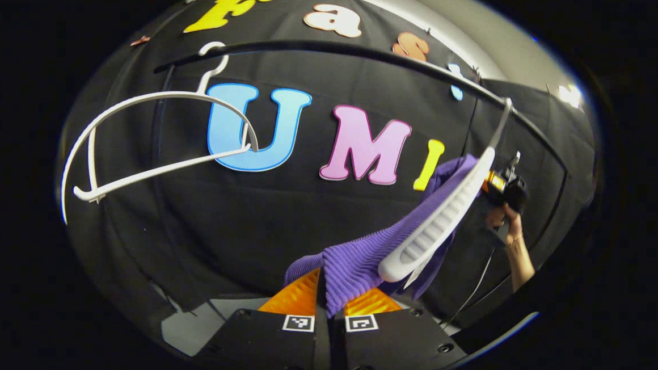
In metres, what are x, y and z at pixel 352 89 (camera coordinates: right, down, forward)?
(0.080, -0.365, 0.534)

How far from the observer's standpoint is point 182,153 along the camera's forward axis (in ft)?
1.403

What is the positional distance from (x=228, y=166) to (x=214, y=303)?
0.973 meters

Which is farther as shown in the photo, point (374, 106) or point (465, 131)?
point (465, 131)

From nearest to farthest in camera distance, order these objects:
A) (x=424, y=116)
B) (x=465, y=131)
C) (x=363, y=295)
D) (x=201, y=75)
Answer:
(x=363, y=295), (x=201, y=75), (x=424, y=116), (x=465, y=131)

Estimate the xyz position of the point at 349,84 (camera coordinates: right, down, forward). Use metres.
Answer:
(0.068, -0.384, 0.521)

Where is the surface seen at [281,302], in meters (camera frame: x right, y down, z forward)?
(-0.028, 0.077, 0.081)

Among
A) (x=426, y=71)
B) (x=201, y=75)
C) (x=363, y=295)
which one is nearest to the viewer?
(x=363, y=295)

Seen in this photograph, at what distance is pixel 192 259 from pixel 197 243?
0.448ft

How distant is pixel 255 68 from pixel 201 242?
0.736m

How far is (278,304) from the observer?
79 millimetres

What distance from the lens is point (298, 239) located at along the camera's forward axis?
70.1cm

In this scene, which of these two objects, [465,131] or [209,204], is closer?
[209,204]

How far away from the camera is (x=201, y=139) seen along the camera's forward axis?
0.437 meters

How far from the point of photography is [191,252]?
562 millimetres

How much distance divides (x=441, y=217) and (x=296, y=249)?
72.2 centimetres

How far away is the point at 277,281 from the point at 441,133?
1168 mm

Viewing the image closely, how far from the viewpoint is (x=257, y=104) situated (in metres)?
0.457

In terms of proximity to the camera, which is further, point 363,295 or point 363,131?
point 363,131

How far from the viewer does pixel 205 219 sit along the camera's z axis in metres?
0.539

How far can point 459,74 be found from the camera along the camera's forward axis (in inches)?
25.25

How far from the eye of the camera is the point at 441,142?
75.5 centimetres

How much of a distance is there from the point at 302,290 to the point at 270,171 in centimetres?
50.9
